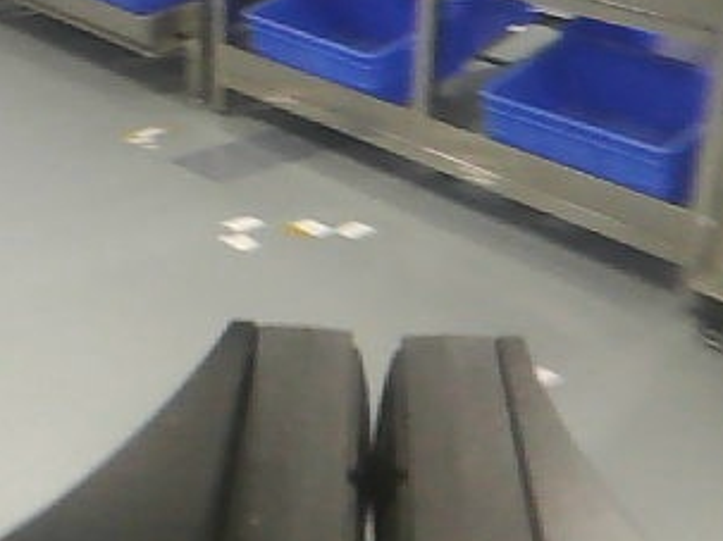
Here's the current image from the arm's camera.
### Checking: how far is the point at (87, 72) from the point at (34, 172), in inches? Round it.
26 in.

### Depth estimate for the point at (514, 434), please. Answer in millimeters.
99 mm.

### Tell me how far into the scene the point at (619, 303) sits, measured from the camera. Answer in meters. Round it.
2.12 m.

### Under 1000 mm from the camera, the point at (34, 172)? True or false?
False.

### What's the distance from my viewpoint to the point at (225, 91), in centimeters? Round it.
291 cm.

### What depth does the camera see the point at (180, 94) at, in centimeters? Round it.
297 cm.

